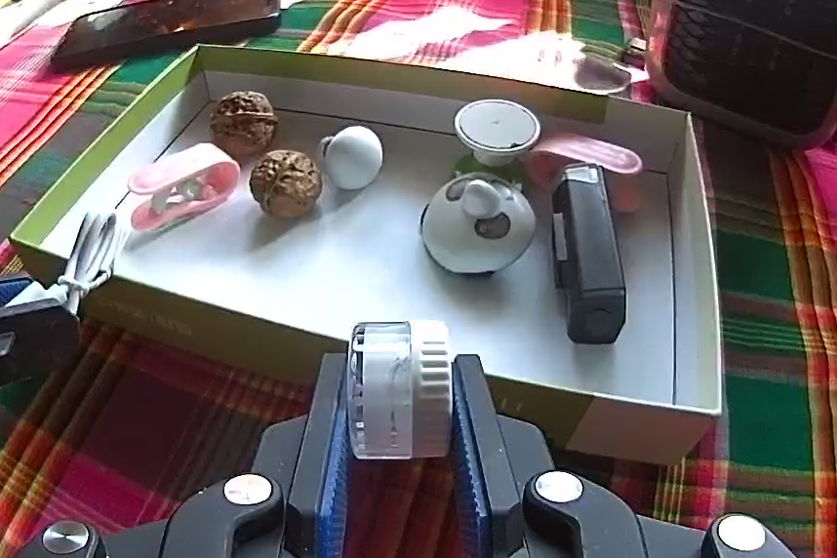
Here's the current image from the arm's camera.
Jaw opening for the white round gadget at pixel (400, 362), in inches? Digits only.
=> 0.7
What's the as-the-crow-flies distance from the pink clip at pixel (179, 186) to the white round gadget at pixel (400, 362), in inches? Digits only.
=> 6.3
